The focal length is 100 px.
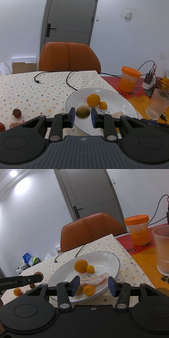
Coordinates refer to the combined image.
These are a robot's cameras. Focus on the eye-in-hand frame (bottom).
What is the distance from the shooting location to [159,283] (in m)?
0.153

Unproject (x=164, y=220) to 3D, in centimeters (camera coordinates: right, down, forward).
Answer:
(67.2, -28.9, 57.9)

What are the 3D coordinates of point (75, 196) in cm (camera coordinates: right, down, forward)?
(-18.6, -100.2, 149.1)

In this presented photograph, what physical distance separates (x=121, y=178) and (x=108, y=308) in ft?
4.838

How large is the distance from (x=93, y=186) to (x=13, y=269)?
2752 mm

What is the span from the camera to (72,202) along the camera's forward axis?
1.535m

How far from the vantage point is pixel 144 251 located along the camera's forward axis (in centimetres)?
28.5

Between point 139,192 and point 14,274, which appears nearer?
point 139,192

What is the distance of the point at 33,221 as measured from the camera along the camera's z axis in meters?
1.665

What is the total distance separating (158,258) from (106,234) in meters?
0.551

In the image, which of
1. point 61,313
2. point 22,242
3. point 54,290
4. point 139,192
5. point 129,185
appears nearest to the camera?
point 61,313

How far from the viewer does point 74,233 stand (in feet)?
2.254

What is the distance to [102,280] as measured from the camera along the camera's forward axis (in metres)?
0.214

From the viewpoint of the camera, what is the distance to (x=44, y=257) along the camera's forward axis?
6.388 ft

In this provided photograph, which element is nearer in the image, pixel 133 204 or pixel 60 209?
pixel 133 204

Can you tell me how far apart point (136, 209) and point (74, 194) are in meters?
1.061

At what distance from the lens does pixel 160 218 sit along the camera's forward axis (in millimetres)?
628
